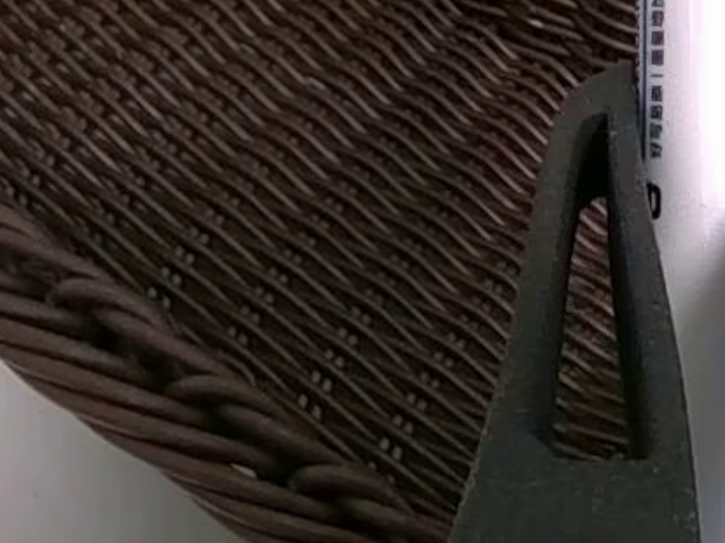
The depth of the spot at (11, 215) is eighteen centimetres.
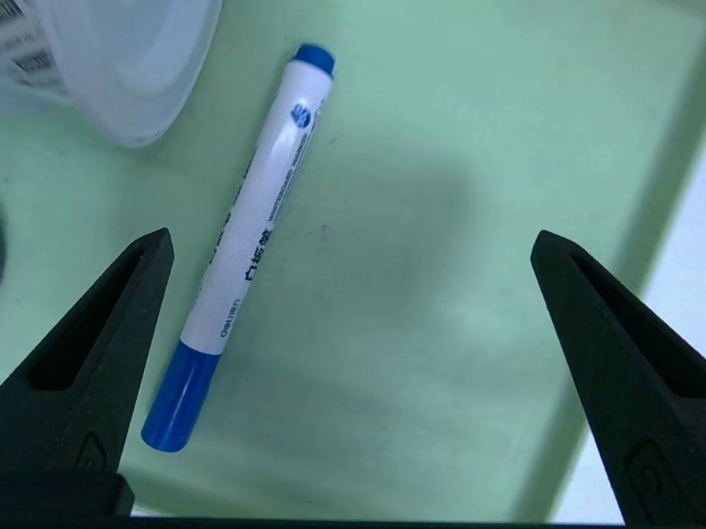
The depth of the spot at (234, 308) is sixteen centimetres.
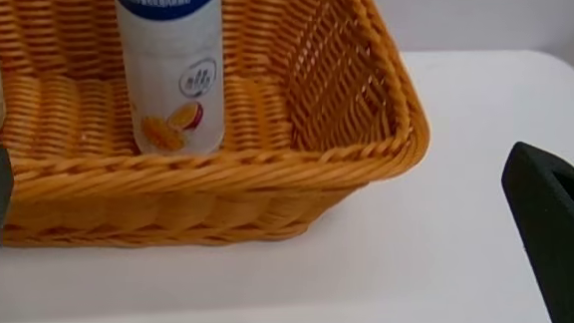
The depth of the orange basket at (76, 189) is twenty-five centimetres.
